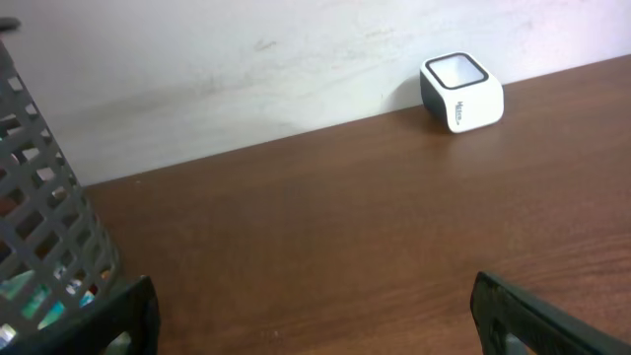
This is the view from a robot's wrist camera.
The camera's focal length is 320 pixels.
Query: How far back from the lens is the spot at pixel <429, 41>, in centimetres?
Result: 56.1 centimetres.
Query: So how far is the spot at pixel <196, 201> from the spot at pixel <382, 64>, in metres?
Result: About 0.400 metres apart.
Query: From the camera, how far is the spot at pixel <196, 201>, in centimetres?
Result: Estimated at 51.3 centimetres.
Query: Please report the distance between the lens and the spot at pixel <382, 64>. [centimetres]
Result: Close to 57.9 centimetres.
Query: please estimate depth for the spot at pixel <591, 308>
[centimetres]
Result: About 24.5 centimetres.
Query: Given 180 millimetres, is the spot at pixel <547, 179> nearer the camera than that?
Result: no
